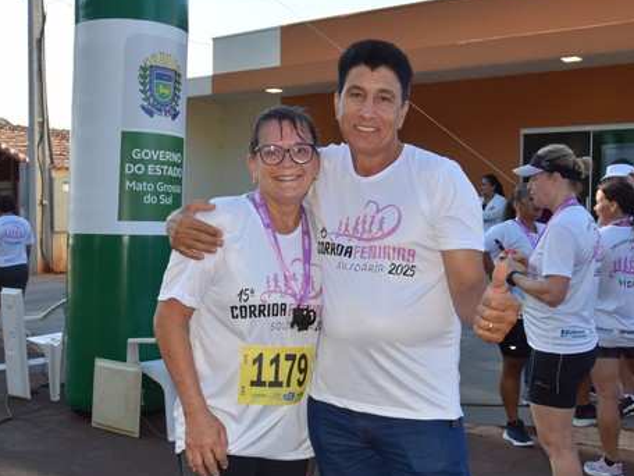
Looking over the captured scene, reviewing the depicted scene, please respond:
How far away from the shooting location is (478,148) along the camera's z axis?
1274 cm

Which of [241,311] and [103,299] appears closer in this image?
[241,311]

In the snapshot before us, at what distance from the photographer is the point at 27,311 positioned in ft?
37.9

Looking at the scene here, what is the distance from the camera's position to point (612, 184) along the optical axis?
4.79 metres

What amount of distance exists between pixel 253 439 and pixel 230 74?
1238cm

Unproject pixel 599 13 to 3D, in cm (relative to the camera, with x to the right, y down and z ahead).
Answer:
(454, -360, 1162)

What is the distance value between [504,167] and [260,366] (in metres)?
10.8

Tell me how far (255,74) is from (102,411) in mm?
9129

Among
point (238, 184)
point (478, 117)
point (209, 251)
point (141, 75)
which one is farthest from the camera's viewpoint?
point (238, 184)

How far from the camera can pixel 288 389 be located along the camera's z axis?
7.66ft

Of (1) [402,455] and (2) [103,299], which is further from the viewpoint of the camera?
(2) [103,299]

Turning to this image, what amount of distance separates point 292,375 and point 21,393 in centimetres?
498

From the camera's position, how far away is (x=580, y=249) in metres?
3.60

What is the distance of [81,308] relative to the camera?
5.75m

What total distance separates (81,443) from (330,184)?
12.5ft

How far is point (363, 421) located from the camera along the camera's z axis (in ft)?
7.44

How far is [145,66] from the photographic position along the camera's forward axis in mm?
5560

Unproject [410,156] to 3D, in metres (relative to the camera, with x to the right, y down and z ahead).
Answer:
(0.31, -0.27, 2.37)

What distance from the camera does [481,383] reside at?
7028 millimetres

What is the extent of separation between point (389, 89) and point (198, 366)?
3.57ft

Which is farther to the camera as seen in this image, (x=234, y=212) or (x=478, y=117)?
(x=478, y=117)

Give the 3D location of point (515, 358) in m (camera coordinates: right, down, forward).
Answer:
(1.43, 0.87, 5.22)

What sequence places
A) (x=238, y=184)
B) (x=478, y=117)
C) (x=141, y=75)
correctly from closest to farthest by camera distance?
(x=141, y=75)
(x=478, y=117)
(x=238, y=184)
